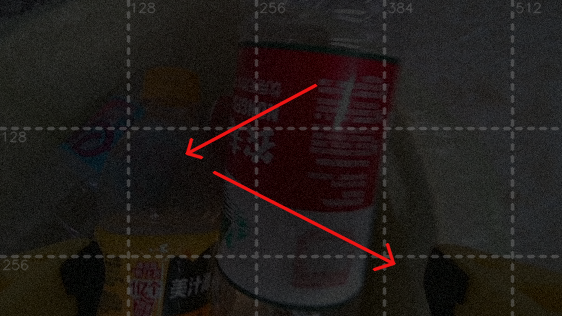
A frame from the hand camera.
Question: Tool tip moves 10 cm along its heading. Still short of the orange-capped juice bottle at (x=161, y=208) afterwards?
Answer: no

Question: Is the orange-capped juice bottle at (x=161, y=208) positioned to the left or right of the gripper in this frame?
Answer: left

